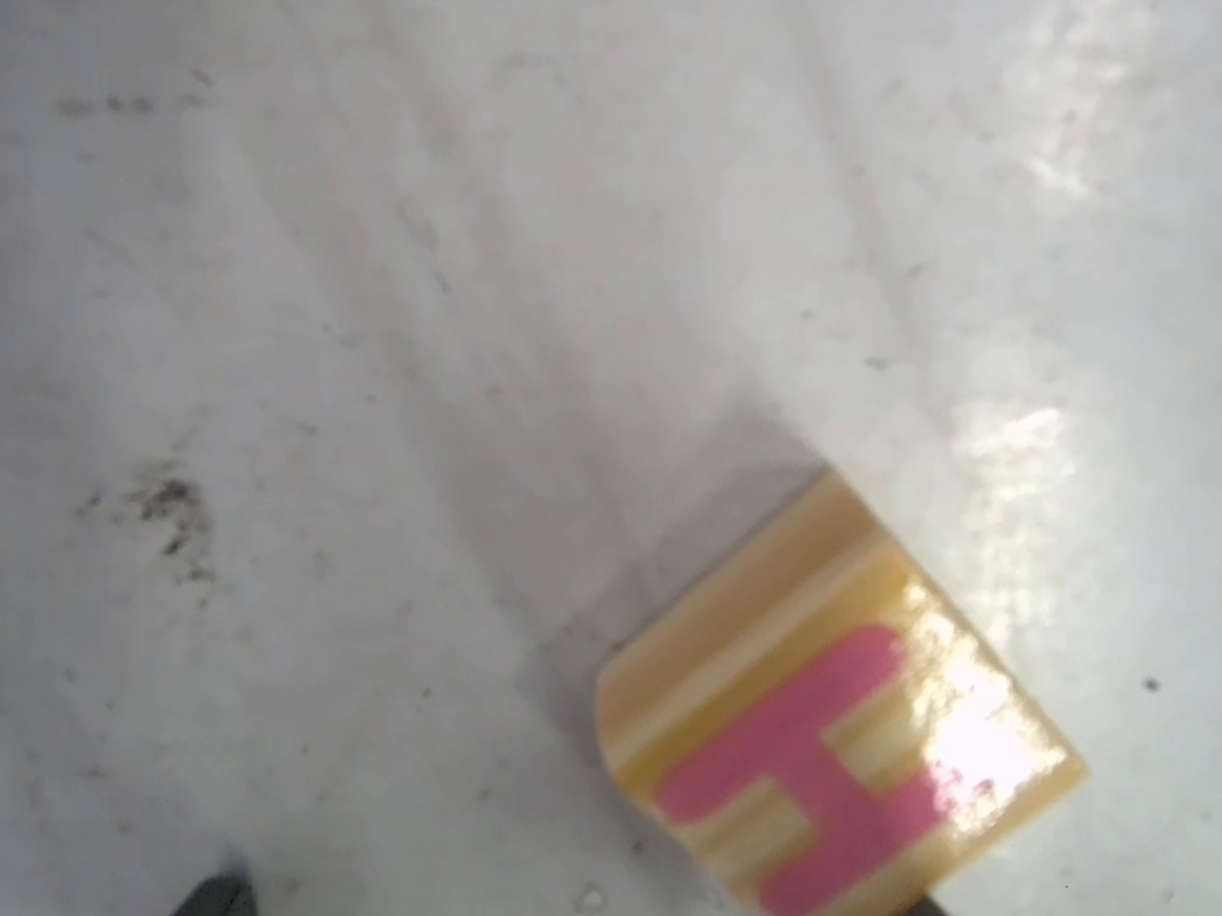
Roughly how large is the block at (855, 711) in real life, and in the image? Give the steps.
Actual size ≈ 2.9 cm
Opposite edges: (692, 853), (962, 618)
Size in the image = √((962 − 692)² + (853 − 618)²) = 358 px
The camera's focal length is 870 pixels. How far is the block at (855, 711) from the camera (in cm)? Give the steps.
Distance from the camera = focal length × actual size ÷ size in the image = 870 × 2.9 ÷ 358 = 7.0 cm
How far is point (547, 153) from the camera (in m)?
0.07
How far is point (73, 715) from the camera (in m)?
0.09
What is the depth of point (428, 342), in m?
0.07
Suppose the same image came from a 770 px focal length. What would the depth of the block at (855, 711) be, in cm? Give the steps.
Distance from the camera = focal length × actual size ÷ size in the image = 770 × 2.9 ÷ 358 = 6.2 cm
